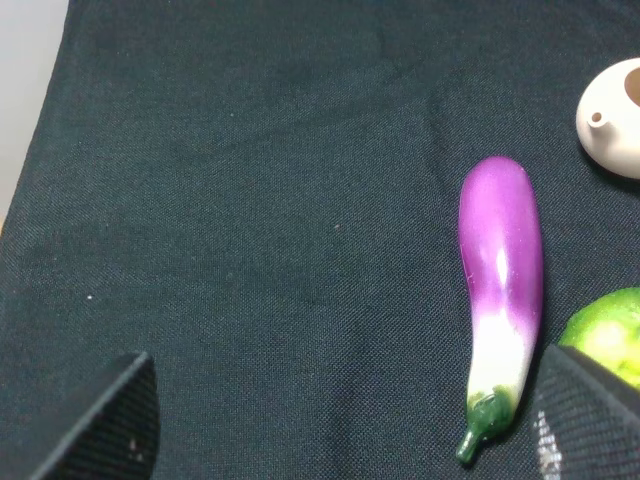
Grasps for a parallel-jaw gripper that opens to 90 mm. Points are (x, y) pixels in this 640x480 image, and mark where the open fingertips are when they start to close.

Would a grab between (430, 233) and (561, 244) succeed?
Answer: Yes

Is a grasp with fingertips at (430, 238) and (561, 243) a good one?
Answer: Yes

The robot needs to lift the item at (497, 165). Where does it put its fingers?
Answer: [[446, 294], [556, 305]]

